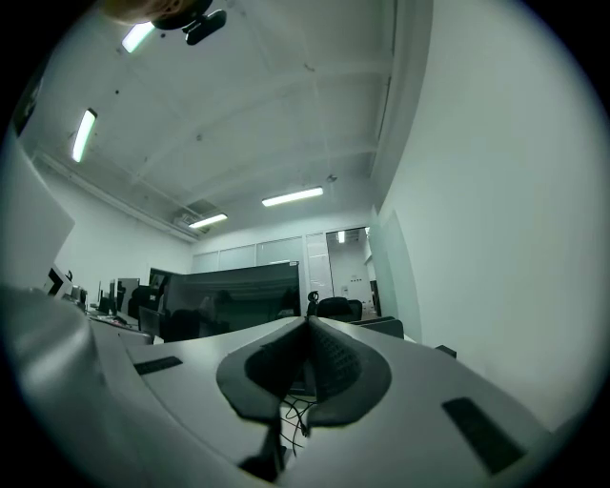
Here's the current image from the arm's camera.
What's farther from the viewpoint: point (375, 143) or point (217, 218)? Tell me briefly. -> Probably point (217, 218).
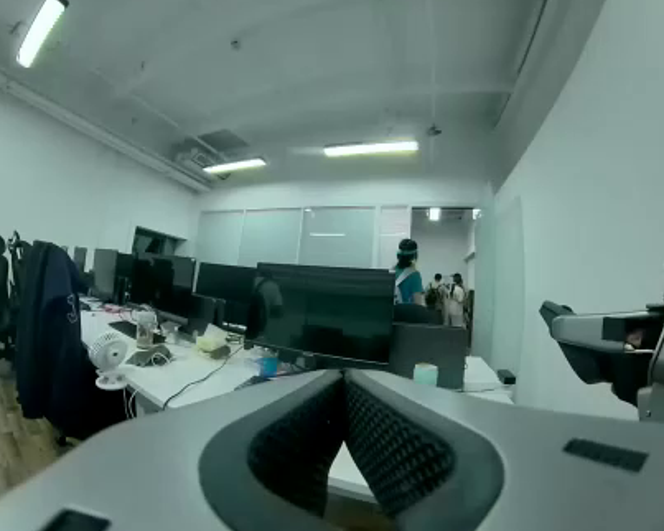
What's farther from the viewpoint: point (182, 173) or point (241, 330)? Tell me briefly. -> Probably point (182, 173).
